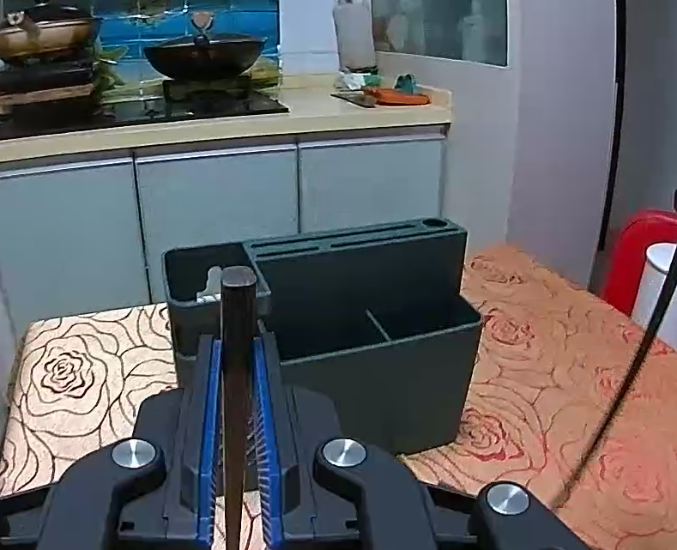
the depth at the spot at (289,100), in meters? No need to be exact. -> Roughly 1.37 meters from the viewpoint.
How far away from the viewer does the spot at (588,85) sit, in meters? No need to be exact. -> The spot at (588,85) sits about 1.04 meters away.
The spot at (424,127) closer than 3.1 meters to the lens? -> yes
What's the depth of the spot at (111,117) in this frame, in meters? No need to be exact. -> That's 1.12 meters.
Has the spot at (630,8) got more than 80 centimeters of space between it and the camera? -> yes
